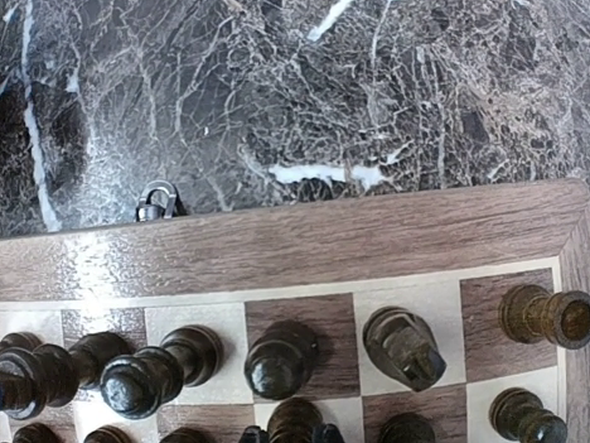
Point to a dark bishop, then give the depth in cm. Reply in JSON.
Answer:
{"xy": [279, 360], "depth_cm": 7.8}

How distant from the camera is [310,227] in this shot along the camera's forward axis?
0.399ft

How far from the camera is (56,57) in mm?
165

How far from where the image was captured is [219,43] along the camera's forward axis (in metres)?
0.159

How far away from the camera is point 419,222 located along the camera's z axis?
0.119m

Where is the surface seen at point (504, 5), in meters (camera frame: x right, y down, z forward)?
(0.088, -0.091, 0.152)

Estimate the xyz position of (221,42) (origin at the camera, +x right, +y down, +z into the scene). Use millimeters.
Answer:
(-29, -70, 159)

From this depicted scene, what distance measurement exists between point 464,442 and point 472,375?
0.021 metres

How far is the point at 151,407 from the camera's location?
0.245 ft

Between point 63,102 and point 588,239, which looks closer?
point 588,239

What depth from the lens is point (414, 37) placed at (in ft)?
0.501

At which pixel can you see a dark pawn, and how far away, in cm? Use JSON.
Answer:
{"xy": [290, 423], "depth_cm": 9.4}

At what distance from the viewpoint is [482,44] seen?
5.93 inches

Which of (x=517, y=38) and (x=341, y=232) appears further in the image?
(x=517, y=38)

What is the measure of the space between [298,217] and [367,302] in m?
0.031

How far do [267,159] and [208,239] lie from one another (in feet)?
0.136

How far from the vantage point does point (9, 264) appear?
127 mm

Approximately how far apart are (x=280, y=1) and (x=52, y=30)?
0.108 m
